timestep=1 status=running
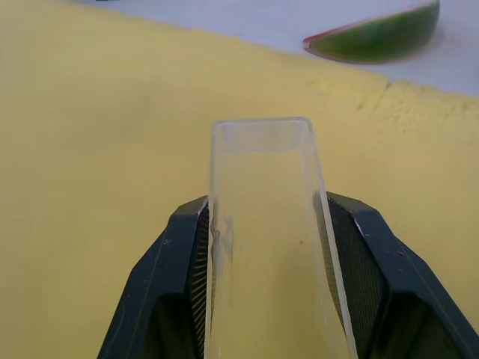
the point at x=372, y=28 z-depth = 259 millimetres
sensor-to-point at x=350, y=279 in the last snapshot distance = 71 millimetres
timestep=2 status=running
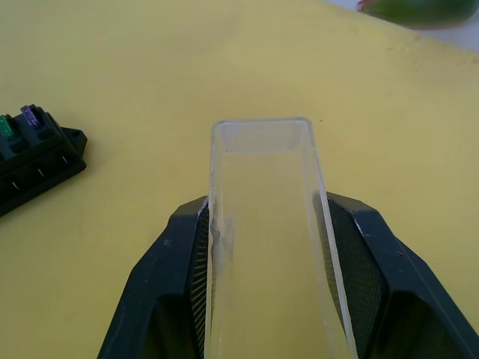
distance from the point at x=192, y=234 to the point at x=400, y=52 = 270 millimetres
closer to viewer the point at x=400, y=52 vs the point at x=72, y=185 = The point at x=72, y=185
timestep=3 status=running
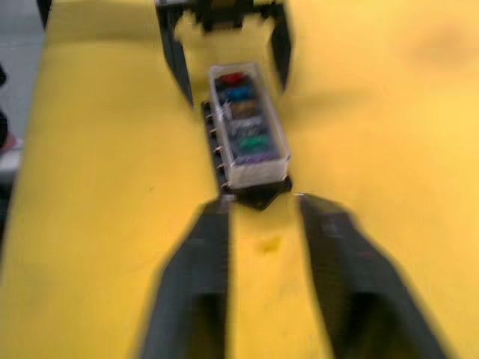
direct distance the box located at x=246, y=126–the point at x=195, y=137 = 50 millimetres
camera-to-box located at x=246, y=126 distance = 201 millimetres
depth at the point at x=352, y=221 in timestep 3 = 75 millimetres
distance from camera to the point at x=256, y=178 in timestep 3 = 192 millimetres
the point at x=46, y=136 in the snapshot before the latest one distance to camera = 172 millimetres
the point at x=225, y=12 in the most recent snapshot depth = 229 millimetres
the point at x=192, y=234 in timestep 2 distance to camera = 70 millimetres
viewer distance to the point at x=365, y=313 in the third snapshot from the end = 64 millimetres
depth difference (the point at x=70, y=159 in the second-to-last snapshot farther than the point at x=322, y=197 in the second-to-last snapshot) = 90 millimetres
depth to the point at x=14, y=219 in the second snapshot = 173 millimetres
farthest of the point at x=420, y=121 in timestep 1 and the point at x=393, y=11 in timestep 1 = The point at x=393, y=11 in timestep 1
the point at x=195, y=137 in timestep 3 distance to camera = 233 millimetres
